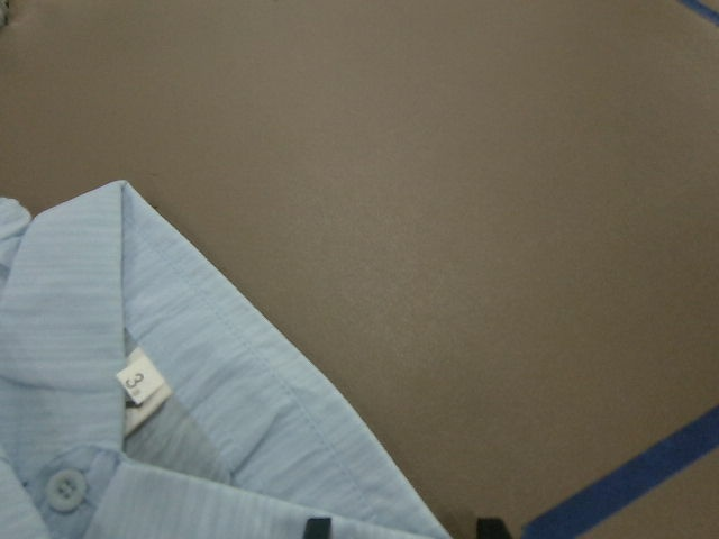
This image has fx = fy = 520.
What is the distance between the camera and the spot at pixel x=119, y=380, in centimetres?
18.4 cm
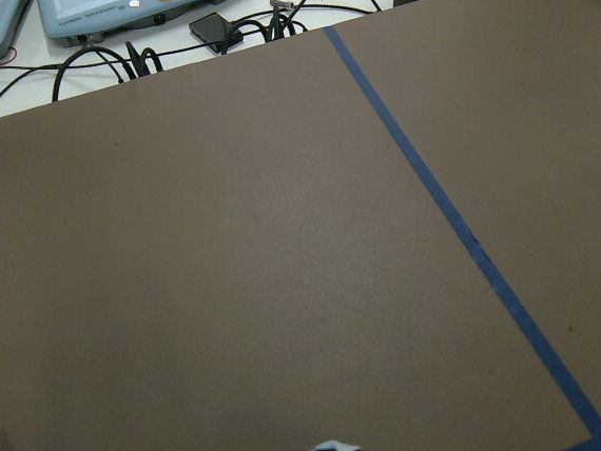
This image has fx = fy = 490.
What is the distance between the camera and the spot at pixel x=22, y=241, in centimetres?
34.7 cm
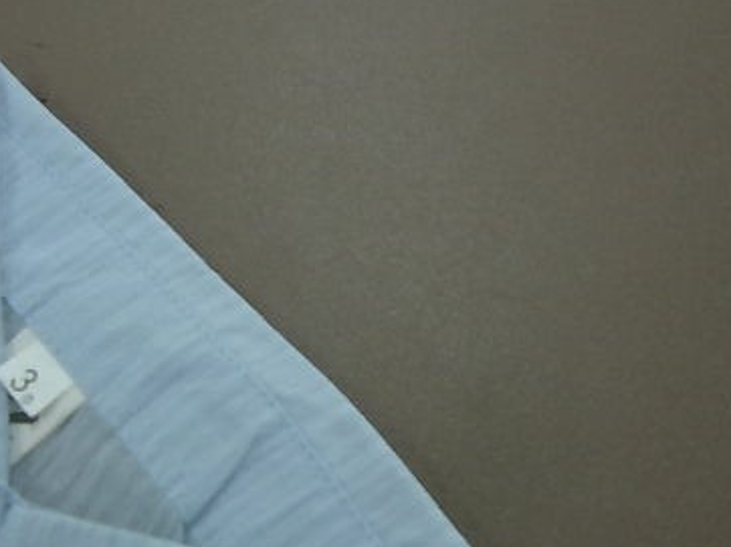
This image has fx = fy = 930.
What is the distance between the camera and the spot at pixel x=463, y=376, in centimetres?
20.6 cm
